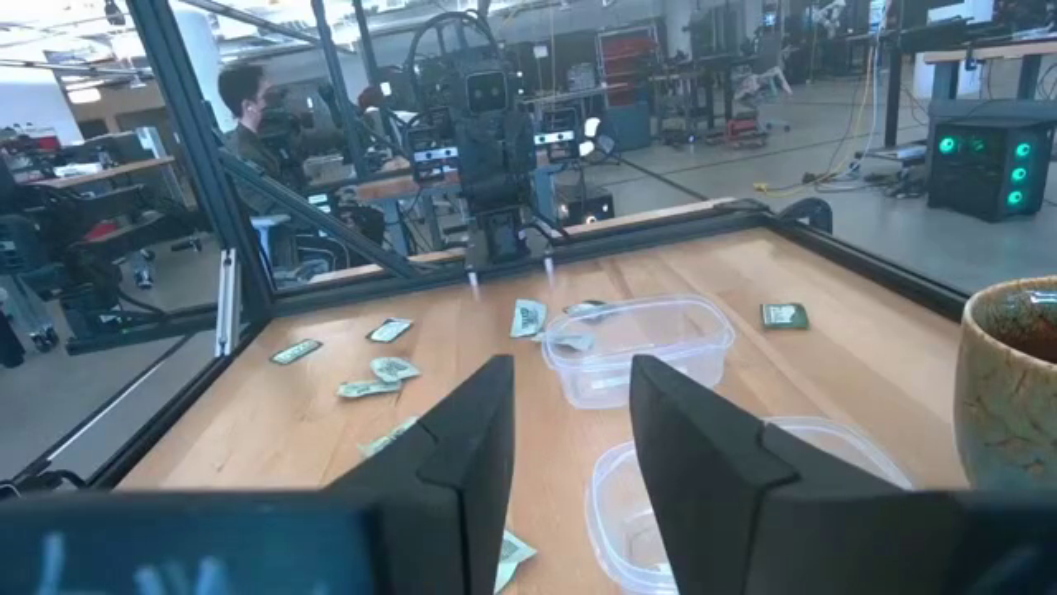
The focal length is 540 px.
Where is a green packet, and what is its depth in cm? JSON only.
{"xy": [783, 314], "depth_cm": 50.7}
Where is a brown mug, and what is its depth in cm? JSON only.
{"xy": [1008, 354], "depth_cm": 21.3}
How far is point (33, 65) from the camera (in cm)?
312.4
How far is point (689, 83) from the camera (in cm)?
428.5
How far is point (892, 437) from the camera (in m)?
0.34
